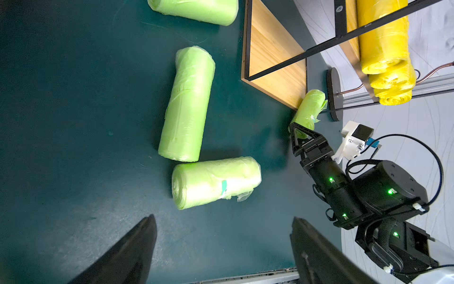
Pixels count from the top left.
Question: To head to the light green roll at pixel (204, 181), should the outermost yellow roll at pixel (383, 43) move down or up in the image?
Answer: Down.

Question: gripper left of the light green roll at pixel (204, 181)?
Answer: No.

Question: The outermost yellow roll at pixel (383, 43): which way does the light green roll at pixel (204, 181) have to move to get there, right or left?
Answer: Right.

